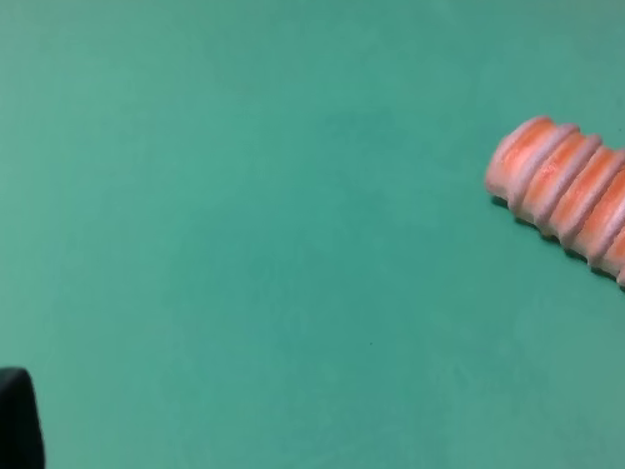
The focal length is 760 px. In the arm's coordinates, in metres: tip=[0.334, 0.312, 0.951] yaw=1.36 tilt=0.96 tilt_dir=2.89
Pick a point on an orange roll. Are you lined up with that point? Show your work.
Orange roll: at (610, 214)
Where the gripper would land if it went straight down: below the picture
Gap right in the picture: about 0.147 m
Gap up in the picture: about 0.159 m
Picture right, in the arm's axes = (cos(yaw), sin(yaw)) = (cos(1.36), sin(1.36)) = (0.209, 0.978)
Picture up, in the arm's axes = (-sin(yaw), cos(yaw)) = (-0.978, 0.209)
Move = gap right * picture right + gap up * picture up = 0.147 * (0.209, 0.978) + 0.159 * (-0.978, 0.209) = (-0.125, 0.177) m
Goal = tip + move = (0.334, 0.312) + (-0.125, 0.177) = (0.209, 0.489) m
Distance to move = sqrt((-0.125)^2 + 0.177^2) = 0.217 m
Lined up (within 0.02 m)? 0.217 >= 0.02, so no
